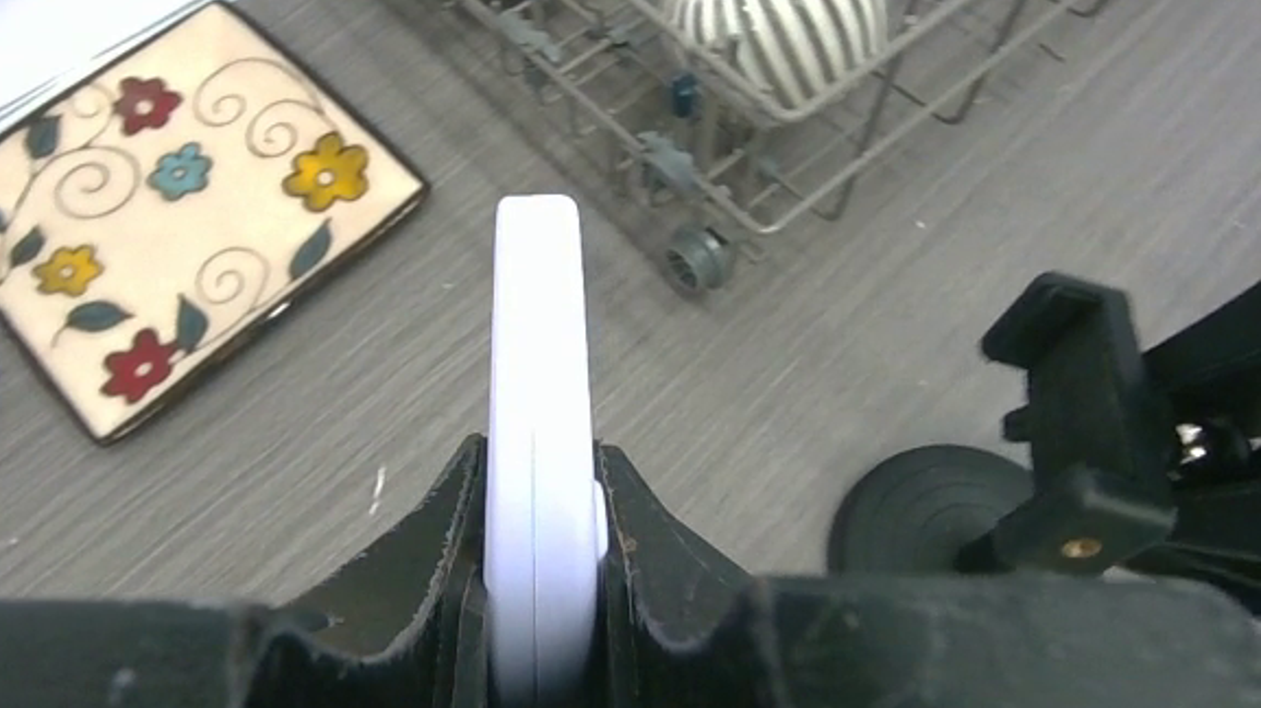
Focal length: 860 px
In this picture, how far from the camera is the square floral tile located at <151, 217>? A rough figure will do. 0.47 metres
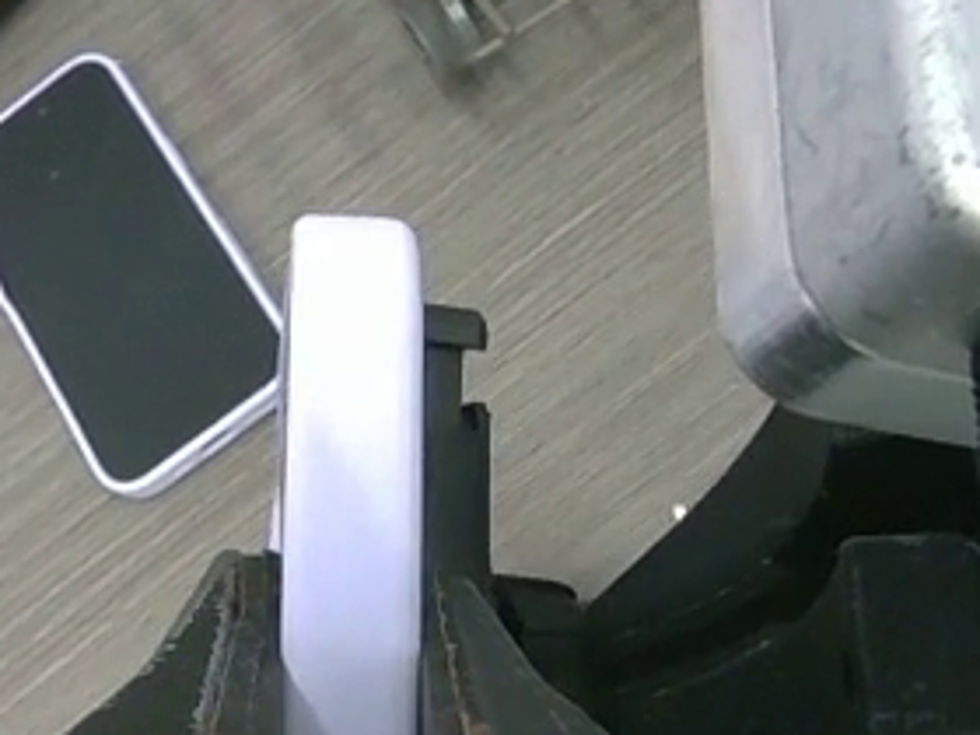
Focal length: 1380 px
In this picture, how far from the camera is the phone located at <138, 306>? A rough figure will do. 0.43 metres
